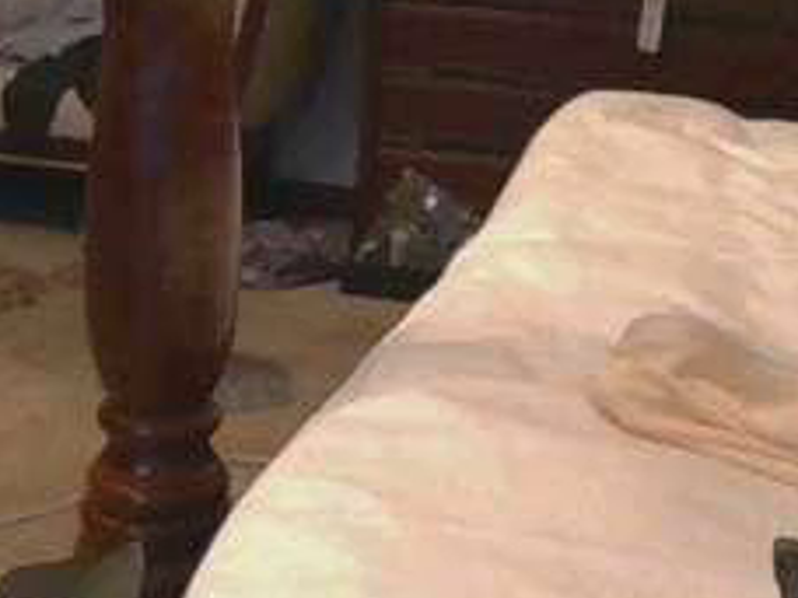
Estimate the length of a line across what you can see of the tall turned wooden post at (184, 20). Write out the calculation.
Physical size ≈ 7.2 cm
Opposite edges: (109, 19), (232, 22)
Size in the image = sqrt((232 - 109)^2 + (22 - 19)^2) = 123 px
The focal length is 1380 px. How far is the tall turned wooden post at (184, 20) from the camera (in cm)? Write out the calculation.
Depth = focal length * physical size / size in the image = 1380 * 7.2 / 123 = 80.8 cm
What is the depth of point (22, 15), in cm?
390.5
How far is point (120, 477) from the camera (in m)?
0.868
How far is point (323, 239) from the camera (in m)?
3.537
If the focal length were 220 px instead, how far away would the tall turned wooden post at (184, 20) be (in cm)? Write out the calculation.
Depth = focal length * physical size / size in the image = 220 * 7.2 / 123 = 12.9 cm
